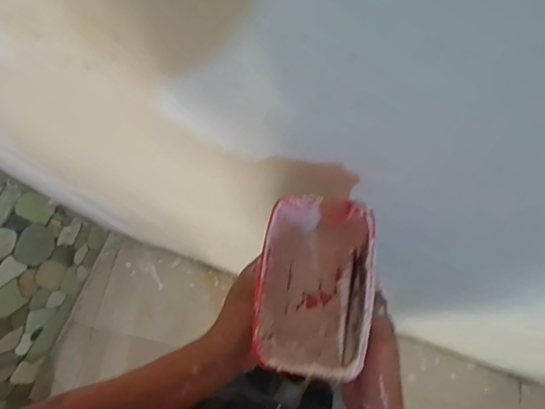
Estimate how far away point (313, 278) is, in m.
0.37
